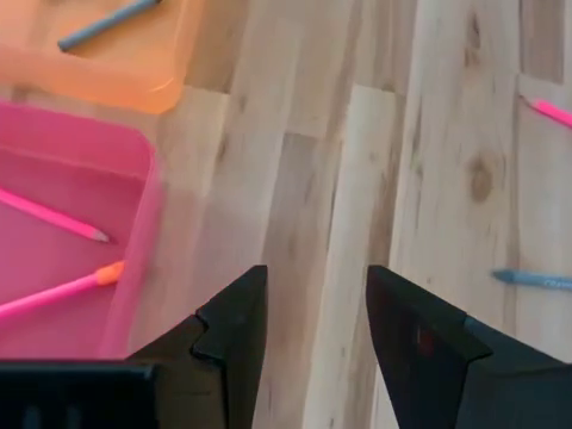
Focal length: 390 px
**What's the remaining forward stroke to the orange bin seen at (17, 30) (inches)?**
8 in

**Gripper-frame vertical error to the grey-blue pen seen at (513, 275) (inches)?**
Down 3 in

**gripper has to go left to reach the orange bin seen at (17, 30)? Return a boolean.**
True

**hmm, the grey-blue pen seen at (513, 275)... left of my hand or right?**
Right

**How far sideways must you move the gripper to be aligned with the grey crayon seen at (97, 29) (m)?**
Left 0.15 m

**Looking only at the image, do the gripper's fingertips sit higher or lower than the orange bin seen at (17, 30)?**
Lower

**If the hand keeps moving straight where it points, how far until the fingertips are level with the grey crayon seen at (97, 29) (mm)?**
200 mm

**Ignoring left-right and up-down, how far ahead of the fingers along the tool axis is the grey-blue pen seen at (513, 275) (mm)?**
148 mm

